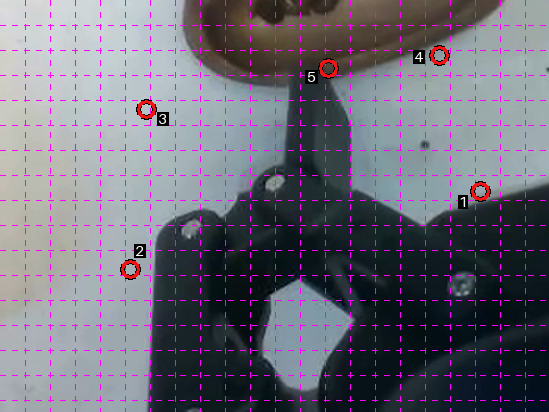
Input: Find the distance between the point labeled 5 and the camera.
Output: 32.0 centimetres
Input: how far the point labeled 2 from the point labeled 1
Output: 11.9 centimetres
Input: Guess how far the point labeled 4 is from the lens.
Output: 32.8 centimetres
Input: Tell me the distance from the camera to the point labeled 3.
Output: 34.0 centimetres
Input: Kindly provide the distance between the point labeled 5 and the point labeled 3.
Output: 6.0 centimetres
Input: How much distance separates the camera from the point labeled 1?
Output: 35.1 centimetres
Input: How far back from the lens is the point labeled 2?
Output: 37.0 centimetres
